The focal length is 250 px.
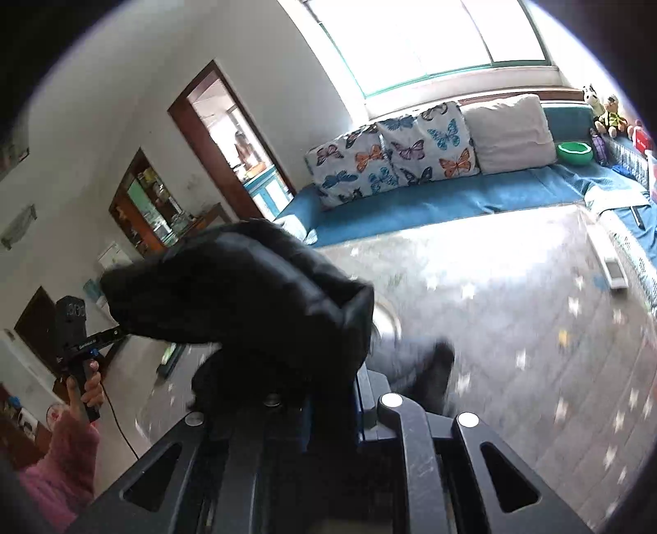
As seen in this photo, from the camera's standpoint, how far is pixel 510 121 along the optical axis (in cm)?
106.1

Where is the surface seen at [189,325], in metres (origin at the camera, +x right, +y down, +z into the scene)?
(-0.049, 0.015, 0.075)

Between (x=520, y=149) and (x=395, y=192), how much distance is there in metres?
0.984

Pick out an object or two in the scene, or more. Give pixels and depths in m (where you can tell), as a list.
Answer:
- white remote (614, 271)
- jacket (246, 296): 0.070 m
- green bowl (574, 153)

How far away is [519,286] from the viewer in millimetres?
289

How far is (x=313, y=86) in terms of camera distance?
1.605m

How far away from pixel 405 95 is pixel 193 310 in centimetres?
266.4

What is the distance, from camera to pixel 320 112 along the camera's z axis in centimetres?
176.7

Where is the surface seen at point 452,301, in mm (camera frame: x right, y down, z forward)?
(182, 28, 348)

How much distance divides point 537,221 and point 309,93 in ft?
6.722

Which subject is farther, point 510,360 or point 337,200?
point 337,200

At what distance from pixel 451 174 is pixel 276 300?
1766 mm

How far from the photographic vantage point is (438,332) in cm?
32.1

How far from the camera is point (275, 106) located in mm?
1787

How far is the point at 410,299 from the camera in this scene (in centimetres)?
39.3

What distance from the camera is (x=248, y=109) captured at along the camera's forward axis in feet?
6.007

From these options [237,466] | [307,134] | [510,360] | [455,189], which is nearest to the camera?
[237,466]

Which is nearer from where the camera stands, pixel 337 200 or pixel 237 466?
pixel 237 466
